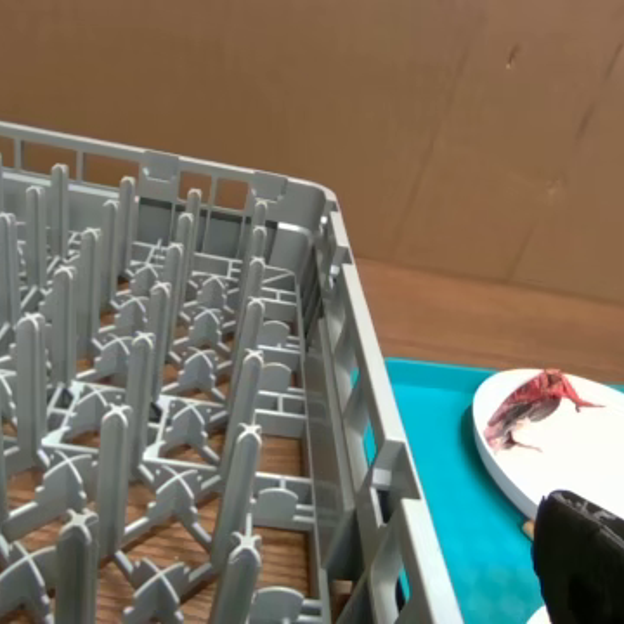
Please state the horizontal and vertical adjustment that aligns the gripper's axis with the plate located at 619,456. Right by 9.7 inches, then down by 7.5 inches.
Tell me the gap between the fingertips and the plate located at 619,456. 15.4 inches.
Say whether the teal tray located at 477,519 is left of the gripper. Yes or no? No.
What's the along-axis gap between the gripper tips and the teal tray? 6.7 inches.
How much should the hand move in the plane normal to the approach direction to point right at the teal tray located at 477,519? Right by 4.8 inches, then down by 7.0 inches.
